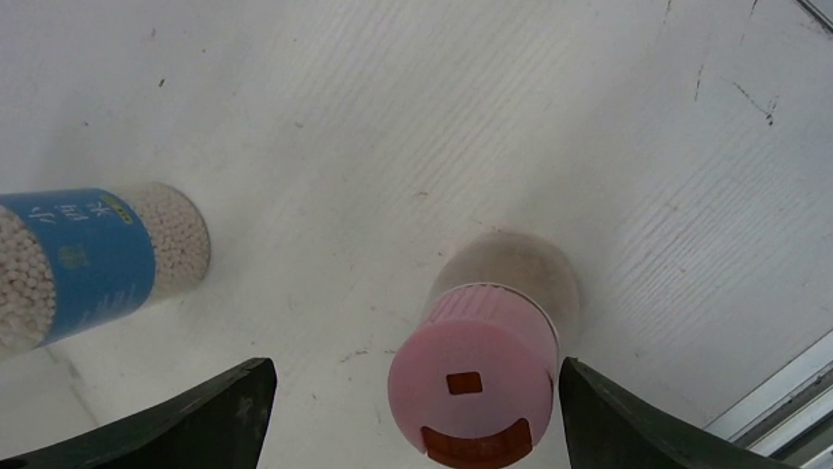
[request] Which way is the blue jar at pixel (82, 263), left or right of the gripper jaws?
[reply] left
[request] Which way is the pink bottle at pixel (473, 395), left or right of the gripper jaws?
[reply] right
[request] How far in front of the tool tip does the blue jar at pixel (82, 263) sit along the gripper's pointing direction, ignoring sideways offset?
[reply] 0.059 m
